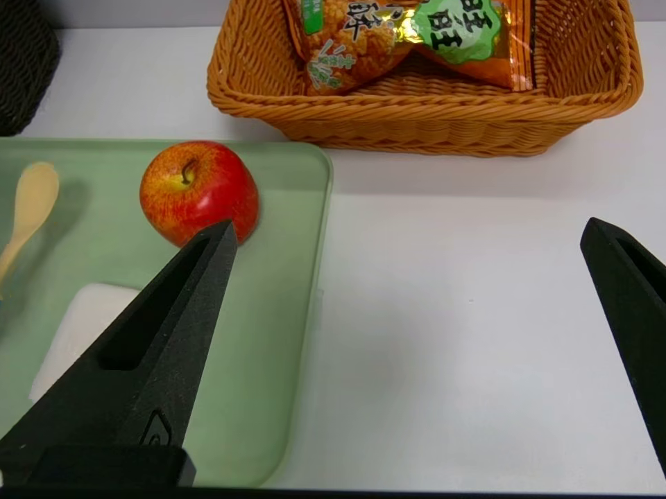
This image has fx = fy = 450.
- Where along the depth axis is the spoon at x=26, y=208, counting from the camera? (Unit: mm)
= 359
- is the spot at pixel x=74, y=218 behind the red apple at x=198, y=190 depth-wise
True or false?
= True
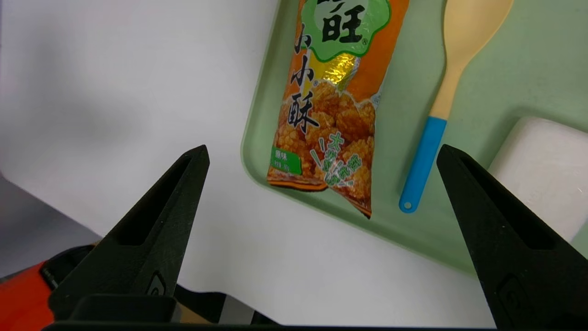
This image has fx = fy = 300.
- Where along the depth axis is the snack bag at x=329, y=114, counting from the camera? (Unit: mm)
= 211
- is the spot at pixel x=545, y=62 behind the spot at pixel x=240, y=128 depth-wise
True or false?
= False
